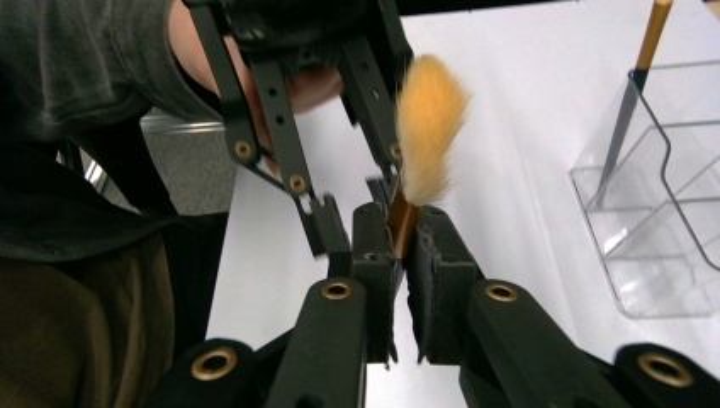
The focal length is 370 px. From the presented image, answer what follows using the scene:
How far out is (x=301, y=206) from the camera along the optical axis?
145mm

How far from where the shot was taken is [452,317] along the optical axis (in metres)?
0.078

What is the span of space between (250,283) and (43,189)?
24.4 centimetres

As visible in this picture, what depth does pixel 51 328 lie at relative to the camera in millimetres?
301

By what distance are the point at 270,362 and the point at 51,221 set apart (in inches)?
15.52

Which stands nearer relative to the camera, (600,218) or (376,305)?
(376,305)

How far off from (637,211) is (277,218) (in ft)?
0.850

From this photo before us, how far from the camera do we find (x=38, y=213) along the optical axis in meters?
0.338

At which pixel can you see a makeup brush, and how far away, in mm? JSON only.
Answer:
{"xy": [425, 128], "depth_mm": 73}

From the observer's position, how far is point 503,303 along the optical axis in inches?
2.69

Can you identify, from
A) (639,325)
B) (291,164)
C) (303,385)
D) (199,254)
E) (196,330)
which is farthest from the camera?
(199,254)

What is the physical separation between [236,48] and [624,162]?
0.242 meters

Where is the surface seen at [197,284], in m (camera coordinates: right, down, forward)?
(-0.179, 0.088, 0.407)

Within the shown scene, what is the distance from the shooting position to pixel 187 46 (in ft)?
0.648

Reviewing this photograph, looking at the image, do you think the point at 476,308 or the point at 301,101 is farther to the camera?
the point at 301,101

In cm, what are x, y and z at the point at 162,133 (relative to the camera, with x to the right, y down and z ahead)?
(-66.5, -24.4, 123.8)

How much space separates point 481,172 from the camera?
32.1cm

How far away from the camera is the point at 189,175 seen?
1132mm
